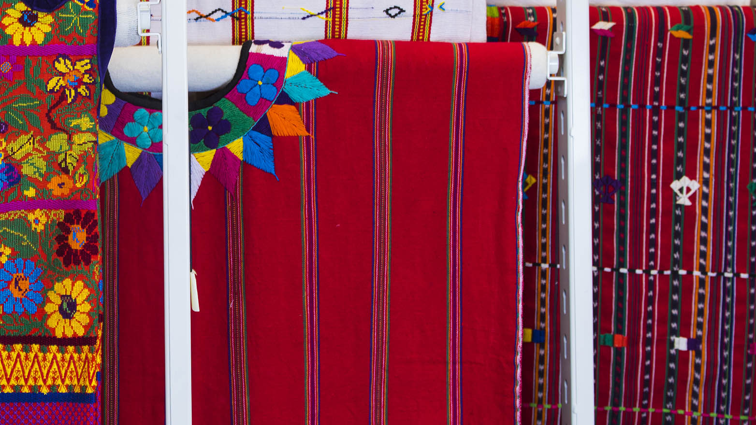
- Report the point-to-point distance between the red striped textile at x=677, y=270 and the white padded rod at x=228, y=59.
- 0.94 m.
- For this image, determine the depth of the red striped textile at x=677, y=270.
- 2.06 m.
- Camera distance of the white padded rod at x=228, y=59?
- 1.83 m.
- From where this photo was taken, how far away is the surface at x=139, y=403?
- 1.93 m.
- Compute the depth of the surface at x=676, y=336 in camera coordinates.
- 2.06 m.
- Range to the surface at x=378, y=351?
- 1.91 m.
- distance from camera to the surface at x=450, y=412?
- 1.91 m.
